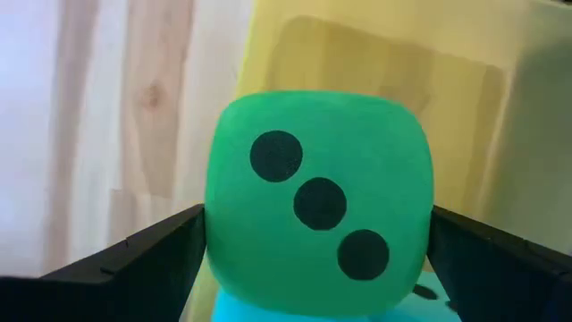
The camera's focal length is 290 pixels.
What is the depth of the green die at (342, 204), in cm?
9.5
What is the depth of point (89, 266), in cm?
6.1
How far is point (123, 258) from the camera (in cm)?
6.4
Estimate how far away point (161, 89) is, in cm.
19.8
